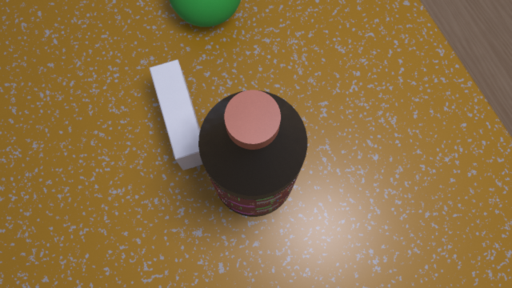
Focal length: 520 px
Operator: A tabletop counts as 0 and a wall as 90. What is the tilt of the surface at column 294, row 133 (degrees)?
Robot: 59 degrees
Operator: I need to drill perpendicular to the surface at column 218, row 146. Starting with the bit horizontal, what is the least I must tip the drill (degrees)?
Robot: 31 degrees
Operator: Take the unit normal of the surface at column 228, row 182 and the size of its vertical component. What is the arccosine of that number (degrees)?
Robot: 59 degrees
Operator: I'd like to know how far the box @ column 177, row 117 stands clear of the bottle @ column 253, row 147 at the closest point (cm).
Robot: 0.6 cm
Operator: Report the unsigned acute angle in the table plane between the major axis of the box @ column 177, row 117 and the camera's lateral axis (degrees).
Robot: 72 degrees
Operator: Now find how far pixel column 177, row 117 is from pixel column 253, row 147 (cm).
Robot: 15.1 cm
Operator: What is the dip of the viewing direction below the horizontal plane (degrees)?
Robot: 76 degrees
